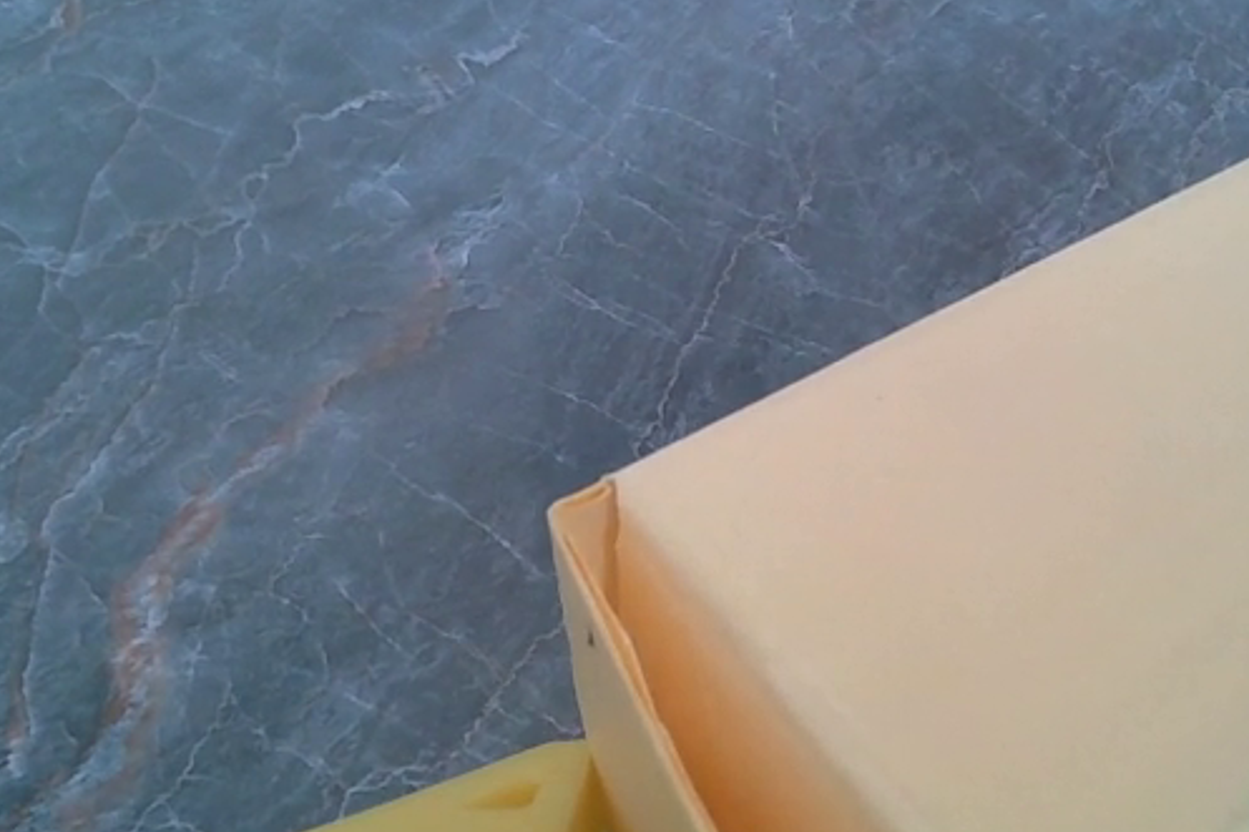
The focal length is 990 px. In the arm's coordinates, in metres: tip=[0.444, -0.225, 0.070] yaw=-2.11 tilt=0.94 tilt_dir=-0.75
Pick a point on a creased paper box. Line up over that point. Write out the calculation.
Creased paper box: pixel (971, 629)
Where the gripper would land: (734, 790)
Offset right in the picture ≈ 0.002 m
Offset up in the picture ≈ 0.004 m
Picture right, in the arm's axes = (cos(yaw), sin(yaw)) = (cos(-2.11), sin(-2.11)) = (-0.513, -0.858)
Picture up, in the arm's axes = (-sin(yaw), cos(yaw)) = (0.858, -0.513)
Move = offset right · picture right + offset up · picture up = 0.002 · (-0.513, -0.858) + 0.004 · (0.858, -0.513) = (0.002, -0.004) m
Goal = tip + move = (0.444, -0.225) + (0.002, -0.004) = (0.446, -0.229) m
Length of the move = √(0.002² + (-0.004)²) = 0.004 m
Lined up already (within 0.02 m)? 0.004 < 0.02, so yes
